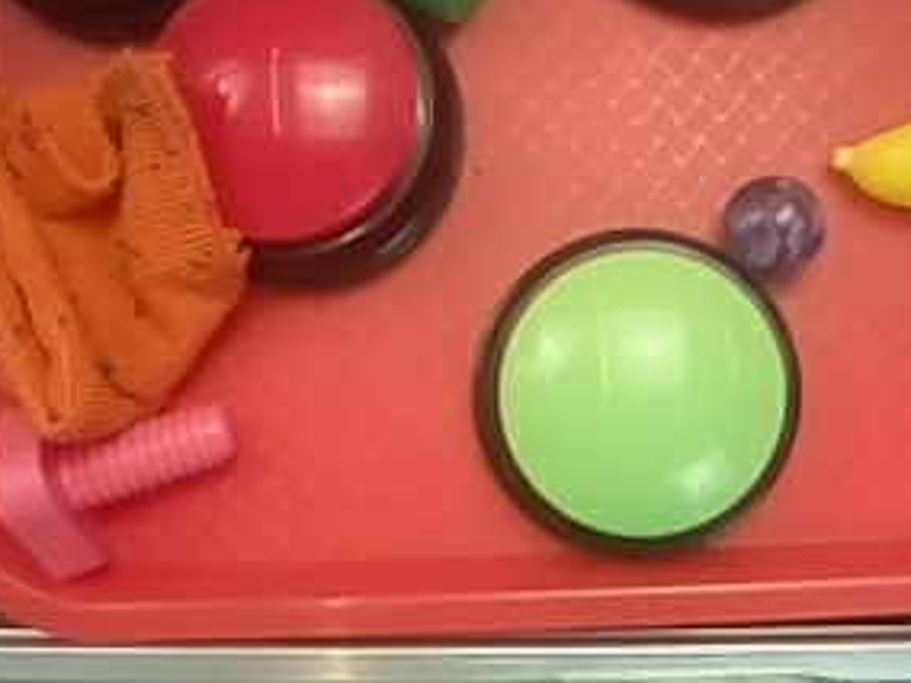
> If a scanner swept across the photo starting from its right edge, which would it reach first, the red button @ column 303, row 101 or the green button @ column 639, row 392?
the green button
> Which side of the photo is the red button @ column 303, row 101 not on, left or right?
right
